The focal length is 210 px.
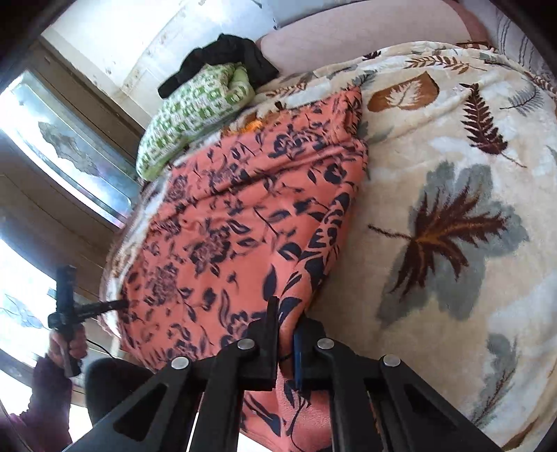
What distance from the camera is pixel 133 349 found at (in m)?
0.269

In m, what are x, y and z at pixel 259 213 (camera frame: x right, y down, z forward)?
(-0.026, -0.036, 0.242)

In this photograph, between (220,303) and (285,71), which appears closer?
(220,303)

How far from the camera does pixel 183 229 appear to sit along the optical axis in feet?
1.075

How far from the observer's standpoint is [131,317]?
0.979 ft

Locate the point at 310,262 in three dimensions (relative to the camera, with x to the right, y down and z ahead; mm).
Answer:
(16, 10, 119)

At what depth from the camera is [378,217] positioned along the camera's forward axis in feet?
0.577

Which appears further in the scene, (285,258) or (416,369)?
(285,258)

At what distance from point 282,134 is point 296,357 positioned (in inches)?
11.71

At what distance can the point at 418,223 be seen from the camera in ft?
0.497

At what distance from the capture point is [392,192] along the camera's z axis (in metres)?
0.180

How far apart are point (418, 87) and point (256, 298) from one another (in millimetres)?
409

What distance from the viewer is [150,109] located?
94.0 centimetres

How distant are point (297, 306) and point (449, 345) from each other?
0.107 meters

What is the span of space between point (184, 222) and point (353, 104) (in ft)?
1.082

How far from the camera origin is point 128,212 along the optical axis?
0.961 metres

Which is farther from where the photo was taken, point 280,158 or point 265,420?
point 280,158
